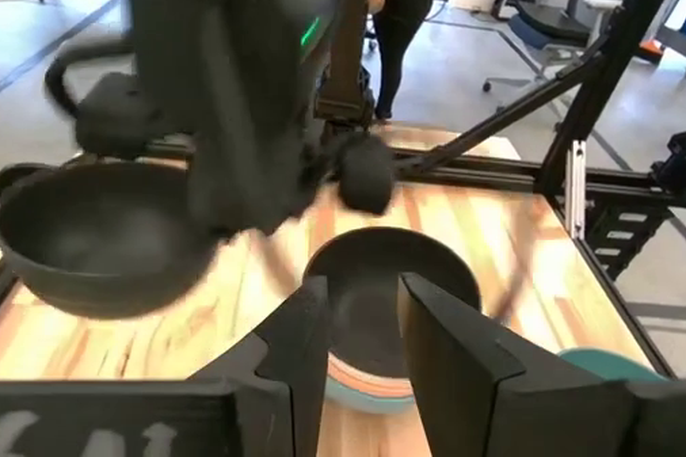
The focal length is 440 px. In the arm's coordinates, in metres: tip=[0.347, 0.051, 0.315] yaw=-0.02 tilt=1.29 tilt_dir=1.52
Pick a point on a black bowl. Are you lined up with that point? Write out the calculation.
Black bowl: at (372, 254)
Going straight down, the gripper lands: below the image
Offset right in the image ≈ 0.061 m
Offset up in the image ≈ 0.252 m
Image right, in the arm's axes = (cos(yaw), sin(yaw)) = (cos(-0.02), sin(-0.02)) = (1.000, -0.020)
Image up, in the arm's axes = (-sin(yaw), cos(yaw)) = (0.020, 1.000)
Move = offset right × image right + offset up × image up = 0.061 × (1.000, -0.020) + 0.252 × (0.020, 1.000) = (0.066, 0.251) m
Goal = tip + move = (0.347, 0.051) + (0.066, 0.251) = (0.413, 0.302) m
Length of the move = √(0.066² + 0.251²) = 0.260 m
Lined up (within 0.02 m)? 0.260 ≥ 0.02, so no
